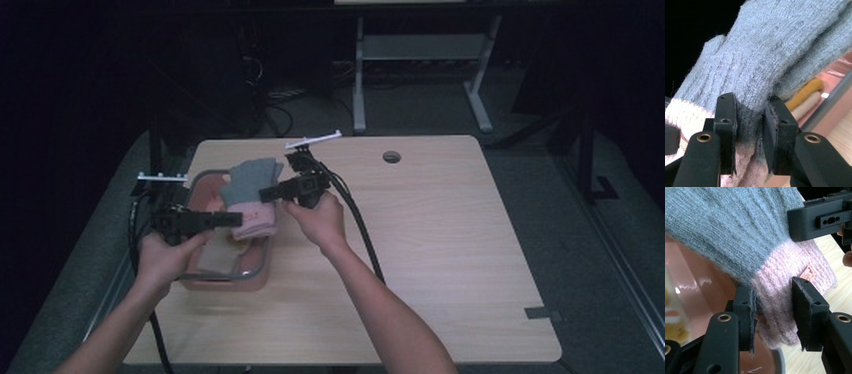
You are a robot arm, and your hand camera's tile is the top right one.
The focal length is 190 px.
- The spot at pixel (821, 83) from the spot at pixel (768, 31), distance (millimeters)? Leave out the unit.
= 183
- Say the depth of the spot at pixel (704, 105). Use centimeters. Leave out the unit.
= 12.1
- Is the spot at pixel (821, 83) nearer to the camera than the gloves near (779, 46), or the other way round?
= gloves near (779, 46)
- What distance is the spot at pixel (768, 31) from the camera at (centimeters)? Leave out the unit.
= 10.8
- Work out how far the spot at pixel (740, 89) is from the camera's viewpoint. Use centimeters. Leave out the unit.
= 10.0
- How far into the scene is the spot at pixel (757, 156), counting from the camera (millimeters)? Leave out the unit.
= 95
